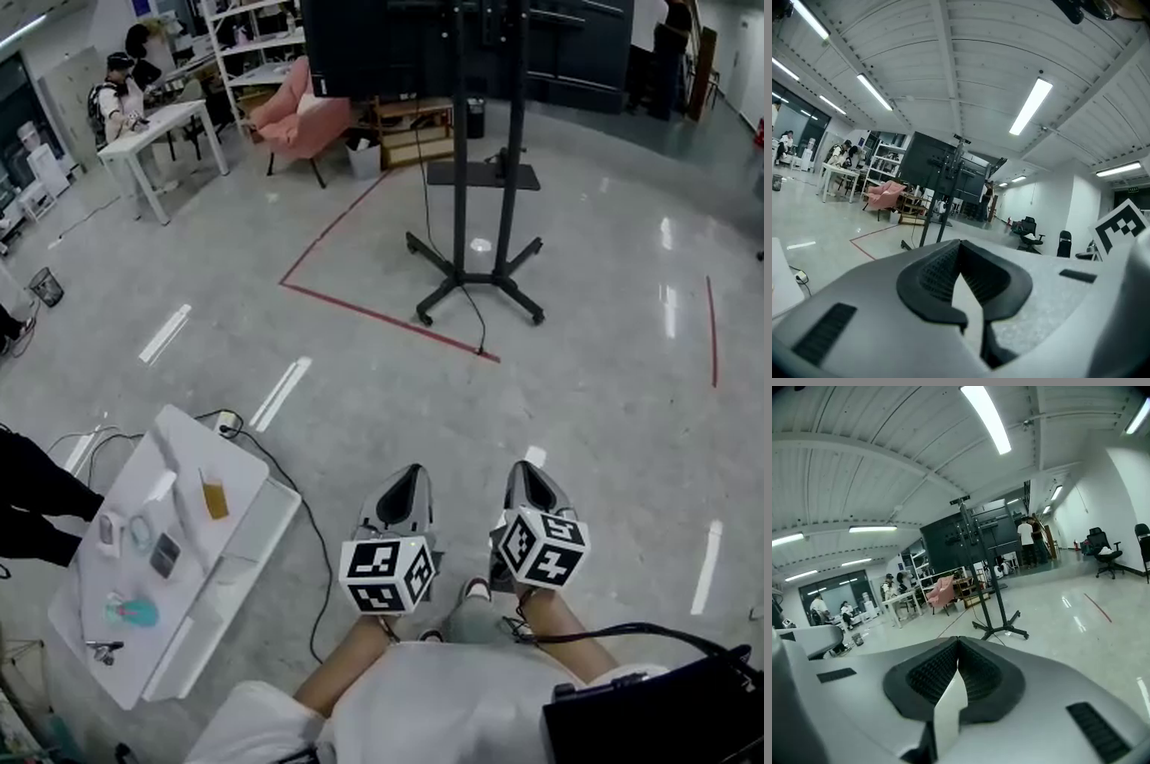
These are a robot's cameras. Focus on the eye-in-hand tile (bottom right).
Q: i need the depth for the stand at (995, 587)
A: About 1.30m.
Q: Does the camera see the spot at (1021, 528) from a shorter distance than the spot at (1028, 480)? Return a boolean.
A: false
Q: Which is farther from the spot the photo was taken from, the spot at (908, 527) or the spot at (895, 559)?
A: It's the spot at (895, 559).
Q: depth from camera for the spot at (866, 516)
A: Looks like 2.17m.
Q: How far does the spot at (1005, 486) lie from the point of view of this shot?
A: Approximately 2.52m.
